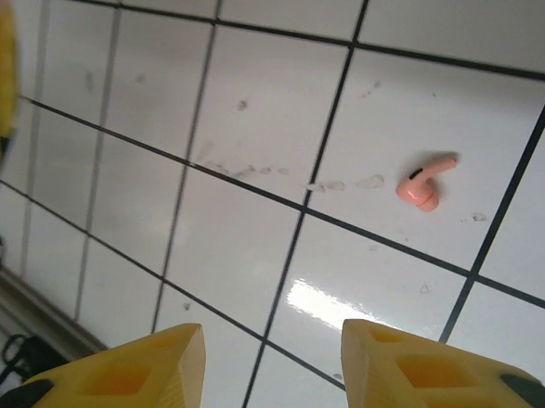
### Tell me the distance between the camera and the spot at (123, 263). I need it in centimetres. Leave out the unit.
32.0

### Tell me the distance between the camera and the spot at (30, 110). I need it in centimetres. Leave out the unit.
36.3

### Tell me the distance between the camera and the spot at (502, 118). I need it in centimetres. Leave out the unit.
17.9

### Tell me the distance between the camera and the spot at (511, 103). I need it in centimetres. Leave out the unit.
17.7

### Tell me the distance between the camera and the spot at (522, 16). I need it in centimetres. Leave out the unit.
17.1

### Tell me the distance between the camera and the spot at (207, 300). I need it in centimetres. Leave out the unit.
27.9

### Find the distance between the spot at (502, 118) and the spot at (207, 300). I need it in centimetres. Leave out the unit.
22.3

